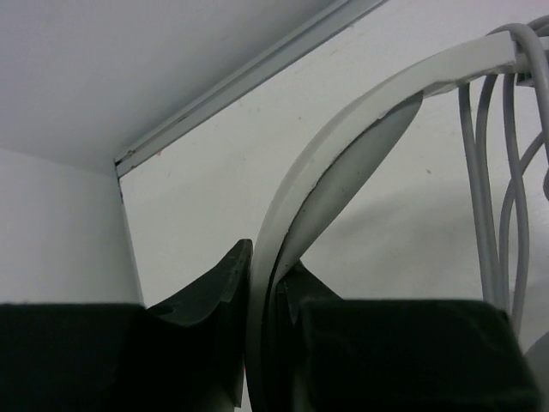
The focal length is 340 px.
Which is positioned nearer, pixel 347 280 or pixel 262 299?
pixel 262 299

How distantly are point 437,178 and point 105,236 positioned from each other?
0.528 meters

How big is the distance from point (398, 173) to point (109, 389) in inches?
13.59

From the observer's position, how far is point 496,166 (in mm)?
303

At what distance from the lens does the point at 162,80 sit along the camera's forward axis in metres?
0.478

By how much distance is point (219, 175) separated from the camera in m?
0.448

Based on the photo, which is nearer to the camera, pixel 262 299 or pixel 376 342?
pixel 376 342

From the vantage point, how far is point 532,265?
281 millimetres

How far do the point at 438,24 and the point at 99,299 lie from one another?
586 mm

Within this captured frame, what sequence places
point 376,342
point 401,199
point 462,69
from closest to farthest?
point 376,342
point 462,69
point 401,199

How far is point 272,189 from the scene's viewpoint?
16.05 inches

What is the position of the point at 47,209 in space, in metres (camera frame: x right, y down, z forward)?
(-0.357, -0.001, 0.516)

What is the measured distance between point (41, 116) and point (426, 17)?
51.1 cm

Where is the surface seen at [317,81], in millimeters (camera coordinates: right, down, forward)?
(49, -154, 400)

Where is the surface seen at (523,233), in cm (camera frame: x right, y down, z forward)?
(21.0, 2.0, 28.2)

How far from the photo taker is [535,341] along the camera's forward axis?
27.0 centimetres

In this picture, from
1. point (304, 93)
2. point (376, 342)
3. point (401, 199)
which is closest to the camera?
point (376, 342)

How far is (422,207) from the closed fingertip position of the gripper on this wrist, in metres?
0.233

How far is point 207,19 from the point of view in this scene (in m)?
0.416

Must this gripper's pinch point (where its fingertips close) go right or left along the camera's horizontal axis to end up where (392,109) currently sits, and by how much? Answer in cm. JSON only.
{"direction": "right", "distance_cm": 3.7}

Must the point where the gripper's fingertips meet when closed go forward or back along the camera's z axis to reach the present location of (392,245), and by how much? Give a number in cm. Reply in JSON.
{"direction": "forward", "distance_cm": 18.6}

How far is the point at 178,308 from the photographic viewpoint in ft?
0.245

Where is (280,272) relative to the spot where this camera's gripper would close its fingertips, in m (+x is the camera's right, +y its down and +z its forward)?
(0.007, 0.002, -0.050)

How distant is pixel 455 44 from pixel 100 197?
23.21 inches

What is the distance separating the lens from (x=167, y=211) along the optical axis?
48.2 cm

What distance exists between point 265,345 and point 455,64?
92 mm

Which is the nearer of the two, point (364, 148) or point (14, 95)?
point (364, 148)
